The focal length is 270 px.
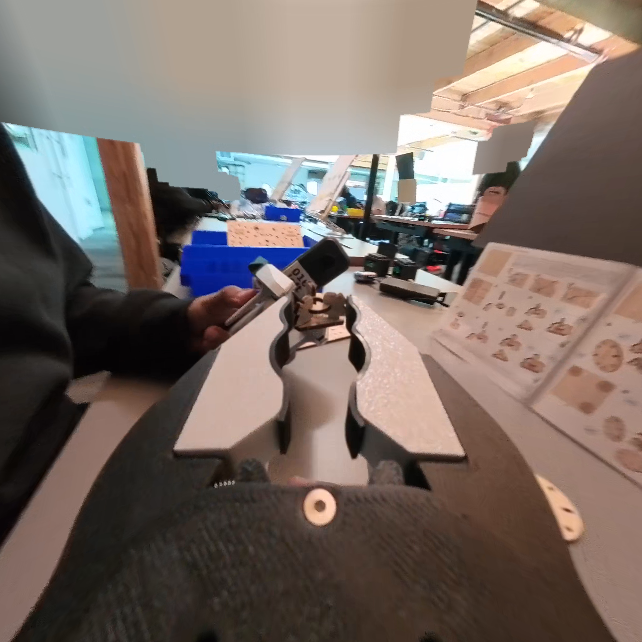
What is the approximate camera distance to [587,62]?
365.9 cm

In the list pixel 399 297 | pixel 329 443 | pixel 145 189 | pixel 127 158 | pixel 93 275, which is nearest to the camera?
pixel 329 443

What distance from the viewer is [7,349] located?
0.184 meters

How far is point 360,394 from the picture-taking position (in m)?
0.077

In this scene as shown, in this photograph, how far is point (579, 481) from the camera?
0.220 metres

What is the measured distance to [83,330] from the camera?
11.85 inches

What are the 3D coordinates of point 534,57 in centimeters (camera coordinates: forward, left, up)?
(401.0, -317.4, 392.1)

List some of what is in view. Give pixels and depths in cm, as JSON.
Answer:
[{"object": "wooden puzzle assembly", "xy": [318, 311], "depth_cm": 15.0}]

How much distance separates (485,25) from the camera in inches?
144.49

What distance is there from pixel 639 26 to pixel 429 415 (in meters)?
4.587

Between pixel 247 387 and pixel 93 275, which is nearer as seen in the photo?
pixel 247 387

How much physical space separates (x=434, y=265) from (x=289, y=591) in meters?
3.454

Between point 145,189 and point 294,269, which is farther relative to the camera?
point 145,189

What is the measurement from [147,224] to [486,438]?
2044 mm

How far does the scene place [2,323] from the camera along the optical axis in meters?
0.181

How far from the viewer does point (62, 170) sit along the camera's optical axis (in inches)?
153.68

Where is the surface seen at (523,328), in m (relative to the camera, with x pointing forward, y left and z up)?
(0.331, -0.249, -0.009)

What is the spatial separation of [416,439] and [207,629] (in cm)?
5.0
